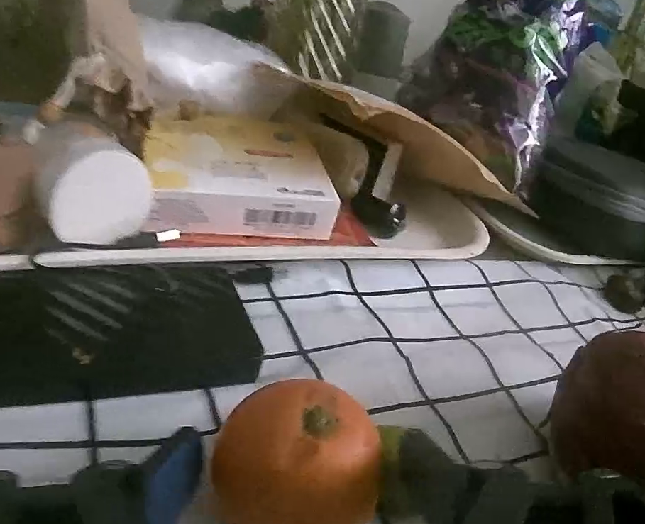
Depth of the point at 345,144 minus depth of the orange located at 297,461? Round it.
23cm
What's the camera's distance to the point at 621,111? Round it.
51cm
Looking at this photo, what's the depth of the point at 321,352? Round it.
23cm
